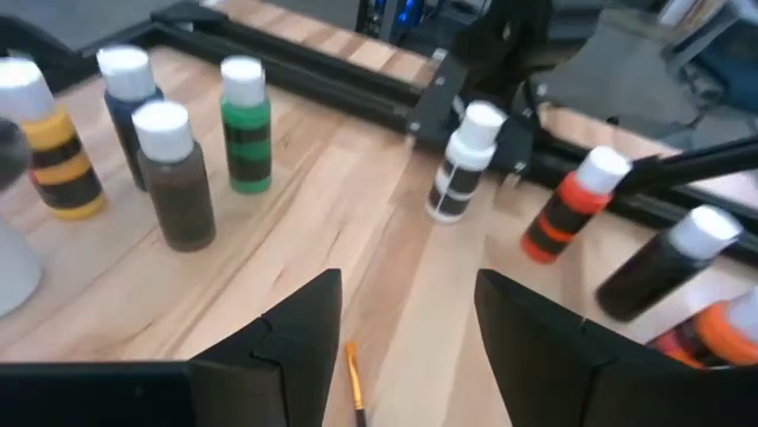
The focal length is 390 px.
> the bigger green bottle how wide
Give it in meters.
0.032 metres
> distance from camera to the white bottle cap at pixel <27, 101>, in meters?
0.205 metres
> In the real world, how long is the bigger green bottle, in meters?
0.101 metres
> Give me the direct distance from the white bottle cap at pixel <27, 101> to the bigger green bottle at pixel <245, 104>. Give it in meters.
0.113 metres
